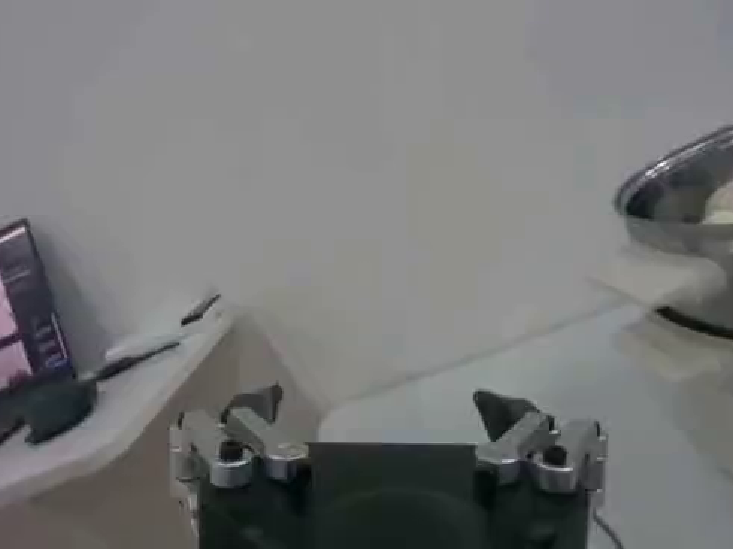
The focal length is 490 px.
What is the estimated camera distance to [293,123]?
660 millimetres

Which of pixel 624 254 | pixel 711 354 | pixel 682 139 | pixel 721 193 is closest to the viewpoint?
pixel 711 354

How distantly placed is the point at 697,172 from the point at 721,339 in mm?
196

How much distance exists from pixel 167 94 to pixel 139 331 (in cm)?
35.1

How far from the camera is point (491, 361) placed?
27.43 inches

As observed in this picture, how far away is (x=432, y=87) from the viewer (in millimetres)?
632

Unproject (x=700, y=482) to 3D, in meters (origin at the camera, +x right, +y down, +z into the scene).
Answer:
(0.263, 0.164, 0.391)

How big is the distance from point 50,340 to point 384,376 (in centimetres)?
49.2

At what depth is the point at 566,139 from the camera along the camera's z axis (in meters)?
0.635

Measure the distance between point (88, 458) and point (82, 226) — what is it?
0.441m

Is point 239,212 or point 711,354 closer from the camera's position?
point 711,354

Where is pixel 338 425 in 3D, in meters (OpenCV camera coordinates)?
(-0.042, 0.222, 0.719)

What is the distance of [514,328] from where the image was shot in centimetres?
71.4

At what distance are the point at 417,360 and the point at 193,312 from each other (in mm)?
333

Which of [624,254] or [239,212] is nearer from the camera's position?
[624,254]

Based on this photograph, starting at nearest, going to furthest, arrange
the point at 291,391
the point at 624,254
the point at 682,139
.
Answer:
the point at 624,254
the point at 682,139
the point at 291,391

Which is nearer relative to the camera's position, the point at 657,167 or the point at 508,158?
the point at 657,167

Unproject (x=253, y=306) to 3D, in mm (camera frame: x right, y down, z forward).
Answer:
(-172, 49, 741)

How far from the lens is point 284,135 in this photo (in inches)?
26.21

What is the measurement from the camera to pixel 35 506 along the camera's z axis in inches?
34.83

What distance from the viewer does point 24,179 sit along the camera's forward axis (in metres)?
0.715

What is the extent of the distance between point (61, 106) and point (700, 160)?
2.542ft

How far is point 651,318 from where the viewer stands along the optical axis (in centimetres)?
36.4
